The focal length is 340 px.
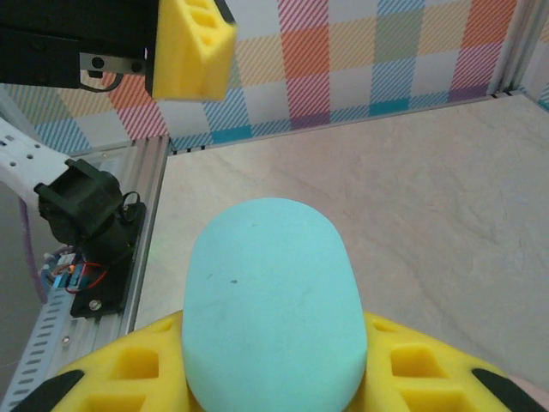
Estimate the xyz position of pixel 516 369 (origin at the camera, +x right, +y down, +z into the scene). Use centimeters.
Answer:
(23.8, 15.7, 32.3)

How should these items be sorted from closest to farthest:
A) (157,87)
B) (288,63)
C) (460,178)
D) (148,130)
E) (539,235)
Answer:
(157,87)
(539,235)
(460,178)
(288,63)
(148,130)

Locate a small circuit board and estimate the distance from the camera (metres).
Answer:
(75,279), 0.461 metres

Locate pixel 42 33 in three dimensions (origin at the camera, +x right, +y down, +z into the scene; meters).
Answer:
(-0.104, -0.079, 0.152)

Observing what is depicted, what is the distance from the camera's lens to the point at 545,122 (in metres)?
0.581

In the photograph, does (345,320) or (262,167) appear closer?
(345,320)

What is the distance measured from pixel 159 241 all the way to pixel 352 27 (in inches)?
19.86

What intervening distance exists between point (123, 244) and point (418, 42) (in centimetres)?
63.8

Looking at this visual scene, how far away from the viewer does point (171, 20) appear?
136 mm

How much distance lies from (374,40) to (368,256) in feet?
1.409

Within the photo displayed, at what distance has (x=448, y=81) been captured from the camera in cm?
71.0

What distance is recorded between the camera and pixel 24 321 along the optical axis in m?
0.441

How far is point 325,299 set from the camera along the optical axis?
0.071m

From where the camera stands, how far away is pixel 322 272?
77 mm

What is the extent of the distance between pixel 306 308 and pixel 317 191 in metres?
0.473

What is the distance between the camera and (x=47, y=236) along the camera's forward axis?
55.8 cm

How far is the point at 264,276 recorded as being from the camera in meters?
0.075

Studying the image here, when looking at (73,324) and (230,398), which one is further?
(73,324)
